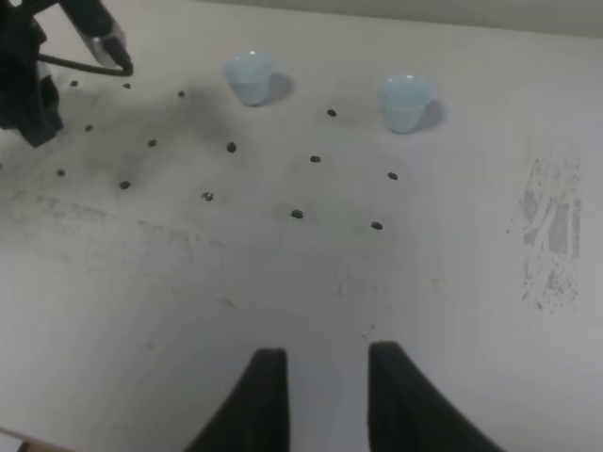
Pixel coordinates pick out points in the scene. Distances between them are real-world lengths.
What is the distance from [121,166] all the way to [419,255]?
11.66 inches

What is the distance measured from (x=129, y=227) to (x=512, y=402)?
430mm

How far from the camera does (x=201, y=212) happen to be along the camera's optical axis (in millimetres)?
506

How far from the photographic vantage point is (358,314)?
0.427 m

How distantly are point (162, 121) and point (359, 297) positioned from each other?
0.979 ft

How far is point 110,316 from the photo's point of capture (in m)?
0.439

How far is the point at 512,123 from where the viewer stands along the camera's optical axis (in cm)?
56.4

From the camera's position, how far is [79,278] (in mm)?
466

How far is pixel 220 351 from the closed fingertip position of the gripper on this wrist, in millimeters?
304

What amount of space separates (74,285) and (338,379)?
22.5 centimetres

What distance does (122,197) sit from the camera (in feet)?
1.723

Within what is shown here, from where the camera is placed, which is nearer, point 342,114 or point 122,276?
point 122,276

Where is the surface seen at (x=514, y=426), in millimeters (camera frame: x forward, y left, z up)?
(115, -42, -39)

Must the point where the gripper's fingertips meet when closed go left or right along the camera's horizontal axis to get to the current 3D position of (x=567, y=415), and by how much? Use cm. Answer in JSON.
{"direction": "right", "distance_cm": 4.0}

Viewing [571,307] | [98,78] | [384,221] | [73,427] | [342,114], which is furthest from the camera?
[98,78]

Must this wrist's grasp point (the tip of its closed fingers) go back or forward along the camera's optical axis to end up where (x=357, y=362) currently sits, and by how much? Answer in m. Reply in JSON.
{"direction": "forward", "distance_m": 0.280}

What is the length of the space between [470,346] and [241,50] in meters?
0.446

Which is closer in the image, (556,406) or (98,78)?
(556,406)

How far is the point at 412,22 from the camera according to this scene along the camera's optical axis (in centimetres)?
70.2

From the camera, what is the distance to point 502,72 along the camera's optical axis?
623 mm

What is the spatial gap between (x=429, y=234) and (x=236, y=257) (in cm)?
16.1

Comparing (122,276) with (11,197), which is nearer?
(122,276)

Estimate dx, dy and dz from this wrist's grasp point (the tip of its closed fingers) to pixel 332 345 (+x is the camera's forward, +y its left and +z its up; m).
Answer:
(0.290, -0.018, -0.054)

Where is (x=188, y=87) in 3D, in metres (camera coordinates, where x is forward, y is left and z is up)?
(0.637, 0.127, 0.156)

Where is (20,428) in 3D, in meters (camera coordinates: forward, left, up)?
(0.384, 0.188, -0.134)

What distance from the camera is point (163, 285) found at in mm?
454

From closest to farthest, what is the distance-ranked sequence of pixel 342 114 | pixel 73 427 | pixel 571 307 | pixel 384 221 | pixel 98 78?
pixel 73 427 < pixel 571 307 < pixel 384 221 < pixel 342 114 < pixel 98 78
